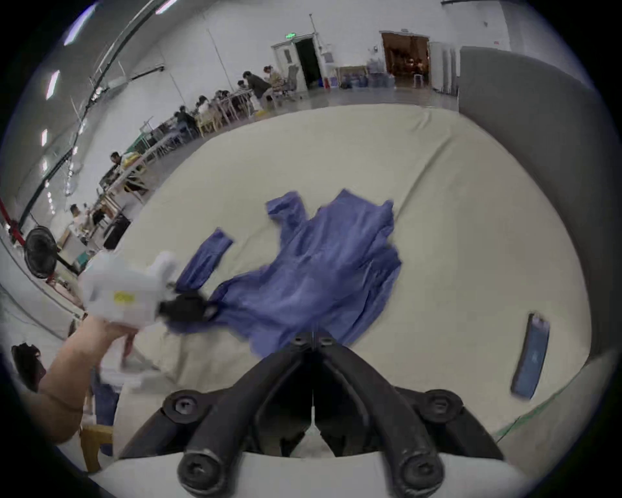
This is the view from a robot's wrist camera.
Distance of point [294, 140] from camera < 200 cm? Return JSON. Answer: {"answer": true}
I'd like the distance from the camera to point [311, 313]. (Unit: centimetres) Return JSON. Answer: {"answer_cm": 26.9}
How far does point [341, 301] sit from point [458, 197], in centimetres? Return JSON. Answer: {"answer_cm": 37.9}
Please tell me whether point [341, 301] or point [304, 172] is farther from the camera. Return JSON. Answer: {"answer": "point [304, 172]"}
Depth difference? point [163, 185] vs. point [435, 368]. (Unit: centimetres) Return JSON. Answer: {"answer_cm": 73.4}
